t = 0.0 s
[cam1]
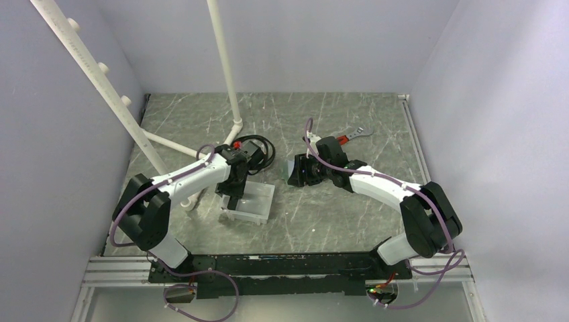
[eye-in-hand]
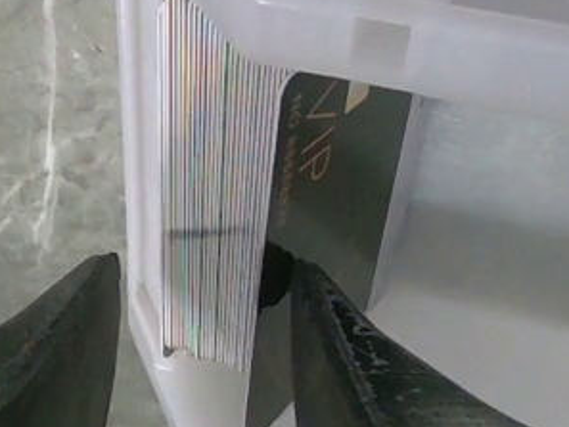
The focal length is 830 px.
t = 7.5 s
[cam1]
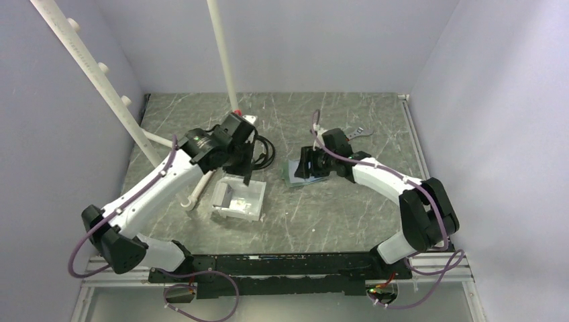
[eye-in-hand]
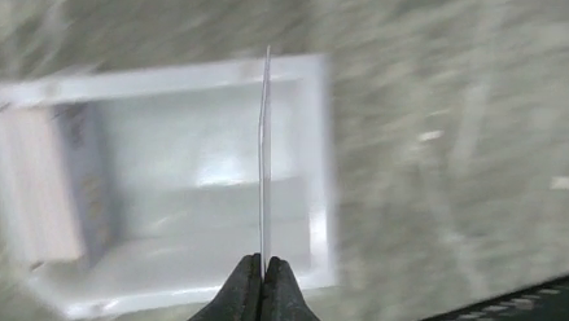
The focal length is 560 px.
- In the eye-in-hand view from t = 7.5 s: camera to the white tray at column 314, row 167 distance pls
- ~28.2 cm
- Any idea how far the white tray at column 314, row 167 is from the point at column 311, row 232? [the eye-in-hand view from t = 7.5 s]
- ~3.5 cm
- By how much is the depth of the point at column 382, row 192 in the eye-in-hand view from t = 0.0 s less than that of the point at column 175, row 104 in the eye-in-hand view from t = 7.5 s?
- 15.6 cm
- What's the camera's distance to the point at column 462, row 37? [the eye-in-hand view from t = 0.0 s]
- ~9.5 cm
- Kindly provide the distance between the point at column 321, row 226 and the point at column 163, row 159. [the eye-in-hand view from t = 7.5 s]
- ~11.6 cm
